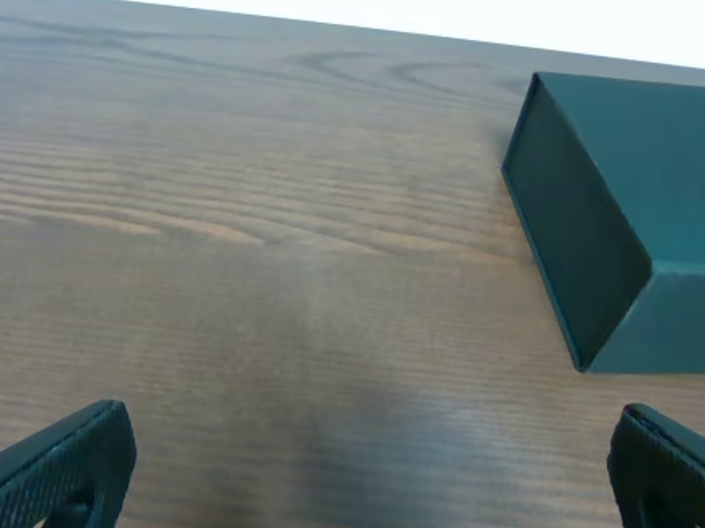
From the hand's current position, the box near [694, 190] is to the right.
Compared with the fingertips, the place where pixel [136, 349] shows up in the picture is higher.
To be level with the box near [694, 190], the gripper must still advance 176 mm.
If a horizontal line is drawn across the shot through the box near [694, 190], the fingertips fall below it.
